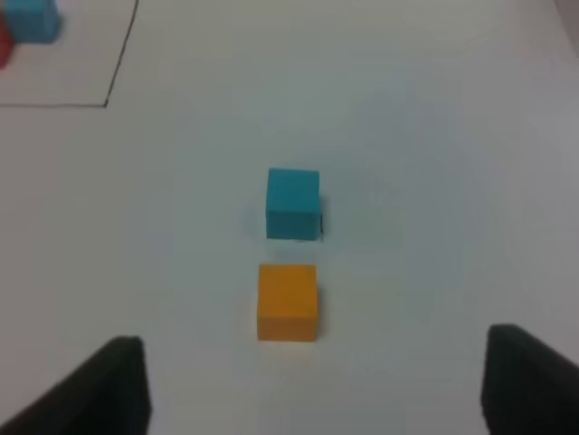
(1) Going from the small orange cube at (288, 302) to the small blue cube at (294, 204), what are the camera-frame left/right, up/down and forward/back distances? [centimeters]
Solution: 0.5 cm to the right; 6.7 cm up; 4.9 cm forward.
(2) Does the small blue cube at (294, 204) span less than 3 cm in width? True or false?
Solution: False.
